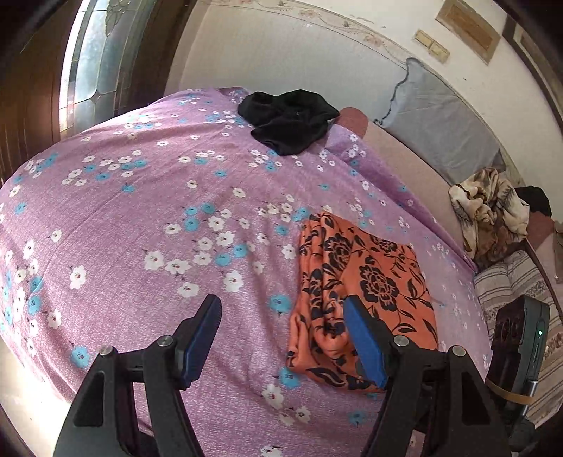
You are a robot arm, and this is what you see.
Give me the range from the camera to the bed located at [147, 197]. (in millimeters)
Roughly 270 mm from the viewpoint.
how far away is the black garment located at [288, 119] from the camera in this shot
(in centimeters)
The depth is 55.0 cm.
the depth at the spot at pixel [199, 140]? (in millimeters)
The depth is 440 mm.
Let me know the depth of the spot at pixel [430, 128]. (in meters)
Approximately 0.609 m.
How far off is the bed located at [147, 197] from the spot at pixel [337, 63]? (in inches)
Straight line: 35.6 in.
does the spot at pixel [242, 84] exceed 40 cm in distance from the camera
Yes
